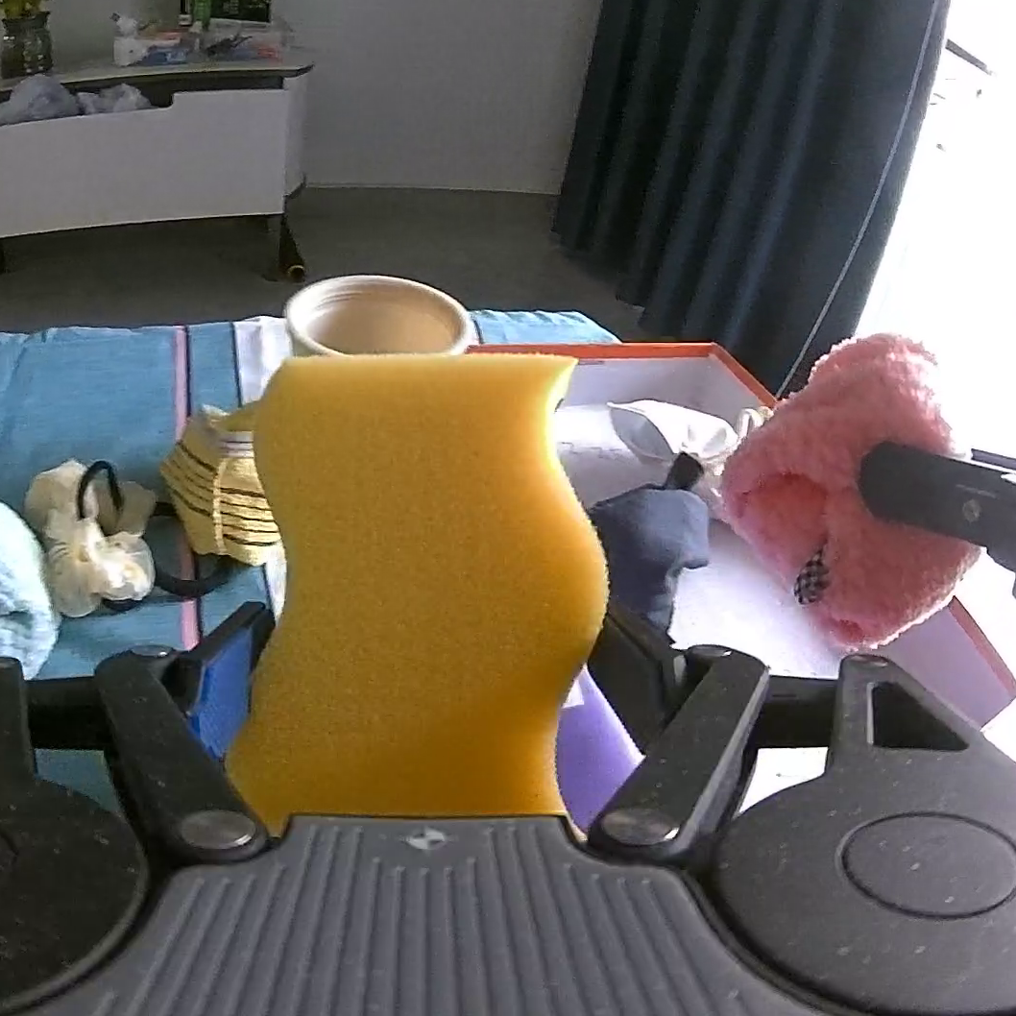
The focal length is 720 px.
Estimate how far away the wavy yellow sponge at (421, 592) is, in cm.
13.1
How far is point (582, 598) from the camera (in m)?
0.12
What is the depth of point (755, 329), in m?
1.06
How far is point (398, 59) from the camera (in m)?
1.41
